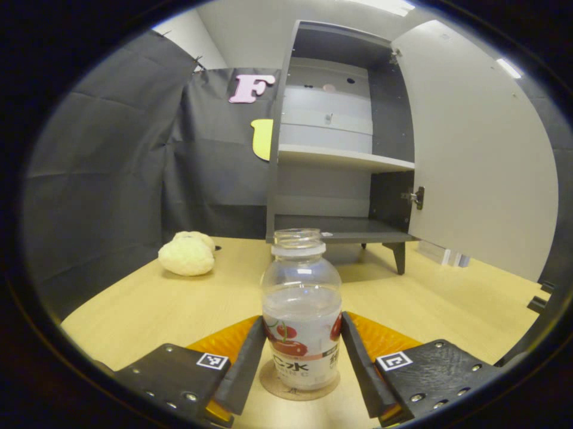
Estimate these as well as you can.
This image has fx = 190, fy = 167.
Operator: Give the depth of pixel x=215, y=158 relative to the camera.
Robot: 872 millimeters
Operator: Distance from the wooden table at x=157, y=304 to the pale plush toy at x=187, y=254?
Robot: 156 millimeters
Operator: What's the distance from my viewpoint to the wooden table at x=157, y=304?
Robot: 270 millimeters
Operator: Looking at this photo, what's the depth of pixel x=320, y=295?
Robot: 115 millimeters
Operator: Does the pale plush toy at x=187, y=254 fall at a range of less than 600 millimeters from the camera?
Robot: Yes
